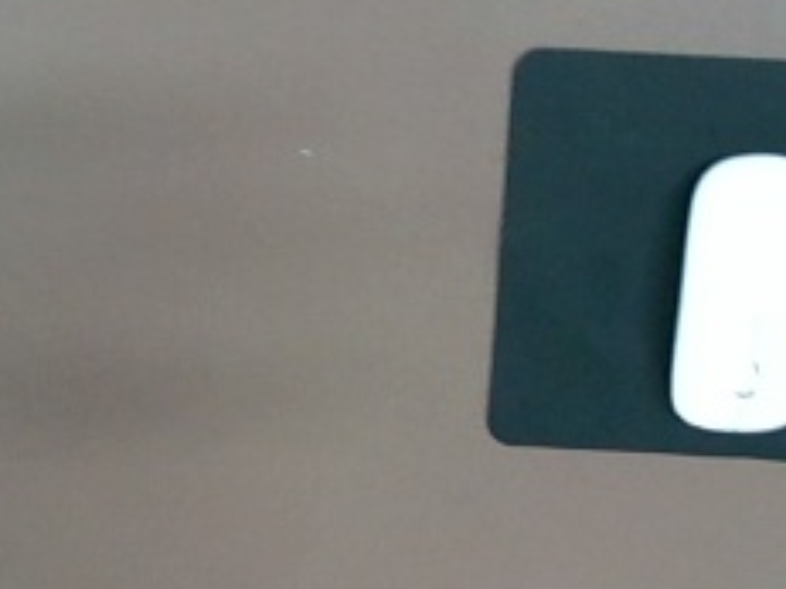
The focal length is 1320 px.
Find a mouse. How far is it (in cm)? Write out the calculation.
Location: (760, 253)
Endpoints: (742, 431), (773, 154)
Size in pixels = sqrt((773 - 742)^2 + (431 - 154)^2) = 279 px
Actual size: about 11.4 cm
Depth = focal length * actual size / size in pixels = 1320 * 11.4 / 279 = 53.9 cm
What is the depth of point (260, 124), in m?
0.519
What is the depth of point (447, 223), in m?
0.528
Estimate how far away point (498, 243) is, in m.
0.530
